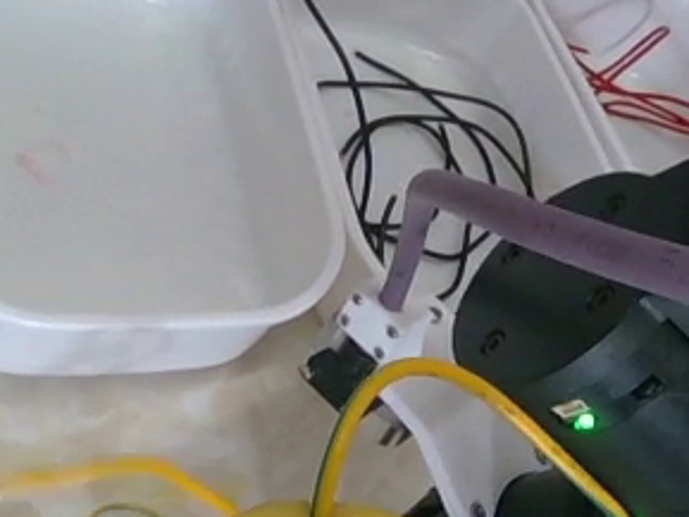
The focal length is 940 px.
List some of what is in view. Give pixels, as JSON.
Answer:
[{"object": "strand", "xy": [406, 368]}]

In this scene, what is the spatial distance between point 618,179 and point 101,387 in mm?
229

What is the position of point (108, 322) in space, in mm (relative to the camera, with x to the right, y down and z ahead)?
(-77, 21, 303)

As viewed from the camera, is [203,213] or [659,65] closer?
[203,213]

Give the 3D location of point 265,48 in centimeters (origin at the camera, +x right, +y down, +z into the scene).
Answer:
(-3.6, -9.6, 42.5)

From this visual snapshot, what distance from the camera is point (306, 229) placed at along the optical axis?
38.3cm

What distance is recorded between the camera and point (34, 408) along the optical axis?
0.345 meters

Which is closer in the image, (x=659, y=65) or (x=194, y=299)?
(x=194, y=299)

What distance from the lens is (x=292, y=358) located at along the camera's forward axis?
0.407m

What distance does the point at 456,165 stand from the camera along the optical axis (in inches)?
20.06

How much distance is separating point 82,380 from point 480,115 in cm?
28.9

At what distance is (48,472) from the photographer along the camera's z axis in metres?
0.334

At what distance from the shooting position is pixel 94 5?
46.4 centimetres

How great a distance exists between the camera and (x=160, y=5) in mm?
481

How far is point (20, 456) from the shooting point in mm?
333

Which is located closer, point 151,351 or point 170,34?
point 151,351

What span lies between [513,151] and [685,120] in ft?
0.527

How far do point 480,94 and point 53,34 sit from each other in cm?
24.4
